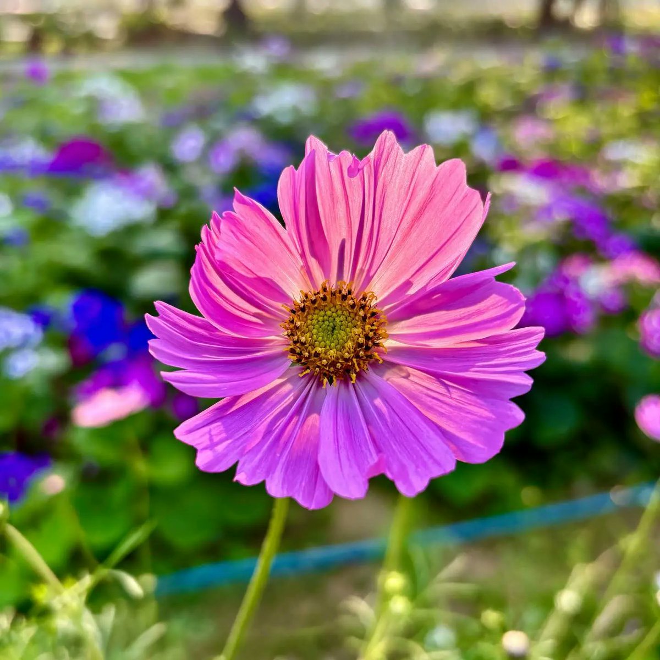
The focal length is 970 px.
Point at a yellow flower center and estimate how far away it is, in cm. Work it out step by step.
Location: (334, 332)
Edges: (284, 332), (386, 333)
Size in the image = sqrt((386 - 284)**2 + (333 - 332)**2) = 102 px
Physical size ~ 2.0 cm
Distance from the camera = focal length * physical size / size in the image = 970 * 2.0 / 102 = 19.0 cm
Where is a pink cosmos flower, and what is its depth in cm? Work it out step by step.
Location: (348, 330)
Edges: (187, 442), (487, 204)
Size in the image = sqrt((487 - 187)**2 + (442 - 204)**2) = 383 px
Physical size ~ 6.9 cm
Distance from the camera = focal length * physical size / size in the image = 970 * 6.9 / 383 = 17.5 cm
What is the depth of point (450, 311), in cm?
17.9
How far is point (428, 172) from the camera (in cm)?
17.0
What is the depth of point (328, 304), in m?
0.192
